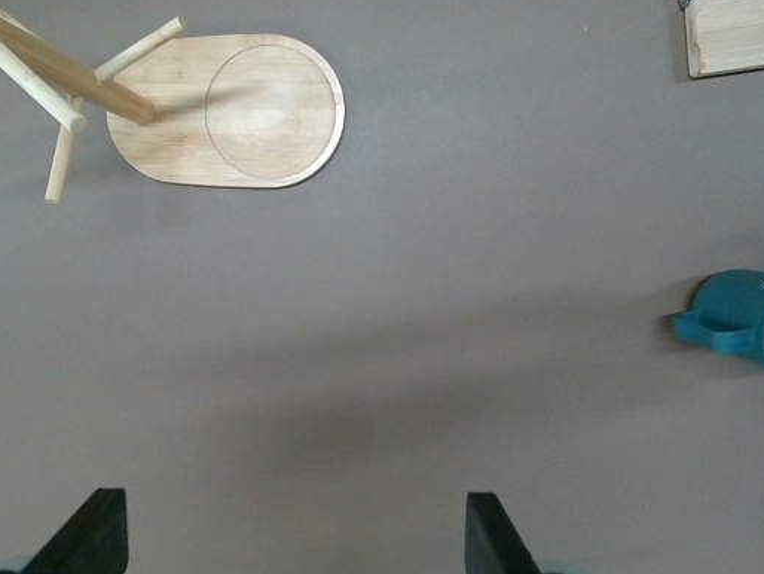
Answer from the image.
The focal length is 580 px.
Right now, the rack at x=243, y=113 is 427 millimeters from the gripper tips.
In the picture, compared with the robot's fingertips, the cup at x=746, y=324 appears higher.
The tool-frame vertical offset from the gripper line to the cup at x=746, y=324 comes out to 5 millimeters up.
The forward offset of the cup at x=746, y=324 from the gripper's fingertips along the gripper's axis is 288 millimeters.
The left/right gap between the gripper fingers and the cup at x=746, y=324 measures 335 millimeters right.
